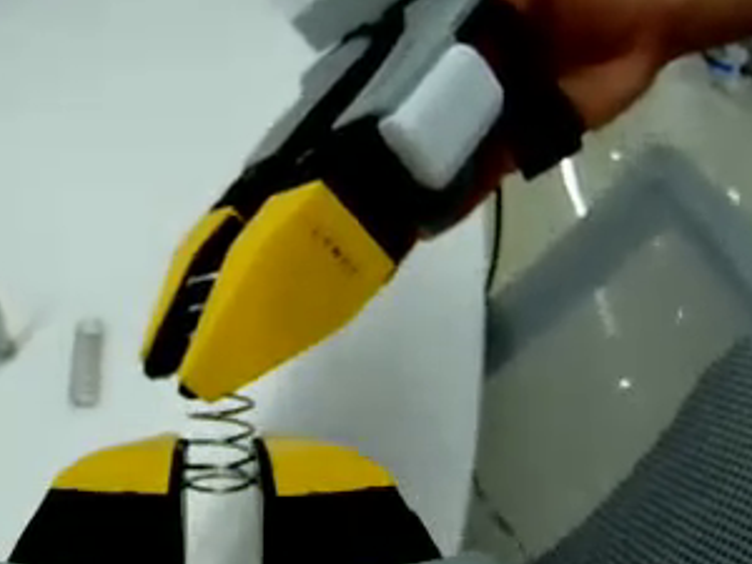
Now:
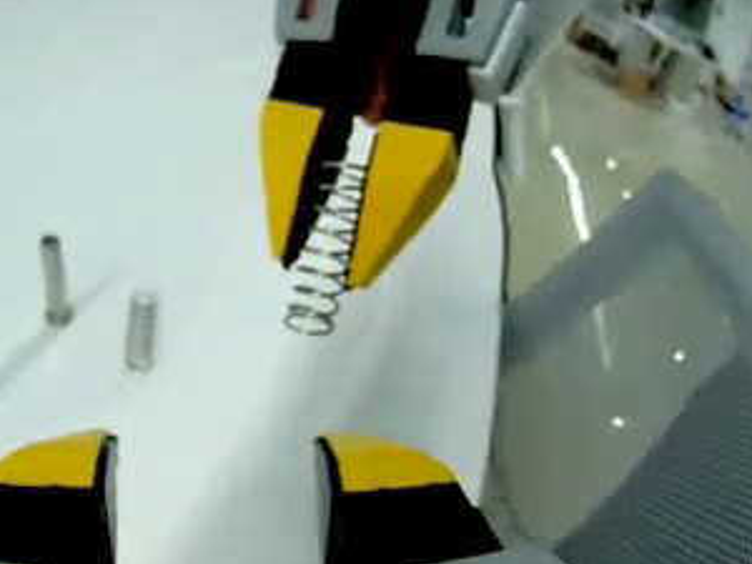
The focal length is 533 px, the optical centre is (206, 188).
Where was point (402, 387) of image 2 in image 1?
[377, 407]
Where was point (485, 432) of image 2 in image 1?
[471, 450]
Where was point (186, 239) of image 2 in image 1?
[139, 255]
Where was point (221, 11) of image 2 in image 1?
[185, 3]
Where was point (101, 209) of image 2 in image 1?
[50, 229]
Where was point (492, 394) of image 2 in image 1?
[479, 406]
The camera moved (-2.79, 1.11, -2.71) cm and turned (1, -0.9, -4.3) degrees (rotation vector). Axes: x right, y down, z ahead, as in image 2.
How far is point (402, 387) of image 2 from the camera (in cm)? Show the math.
In image 1: (377, 407)
Lens distortion: too large to triangulate
Estimated depth: about 27.4 cm
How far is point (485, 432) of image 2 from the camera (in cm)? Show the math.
In image 1: (471, 450)
Lens distortion: too large to triangulate
Estimated depth: about 24.6 cm
